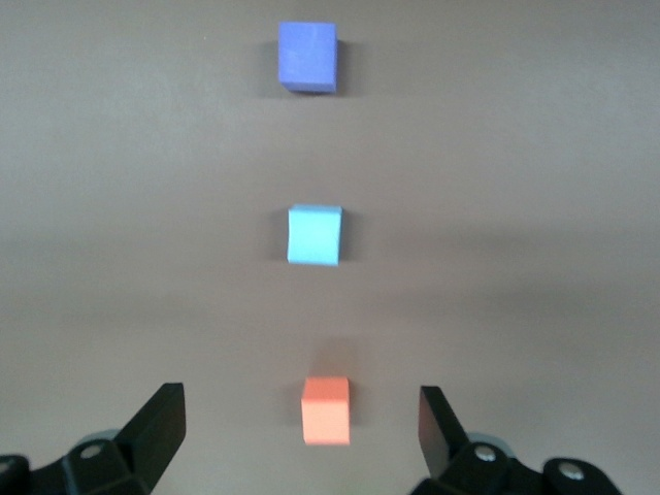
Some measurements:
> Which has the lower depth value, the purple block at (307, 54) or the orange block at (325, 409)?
The purple block
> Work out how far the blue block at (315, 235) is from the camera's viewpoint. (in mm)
472 millimeters
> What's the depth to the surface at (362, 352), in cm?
56.5 centimeters
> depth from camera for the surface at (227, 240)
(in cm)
53.8 centimeters
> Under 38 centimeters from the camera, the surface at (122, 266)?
Nope
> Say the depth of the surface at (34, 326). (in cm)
57.8 centimeters
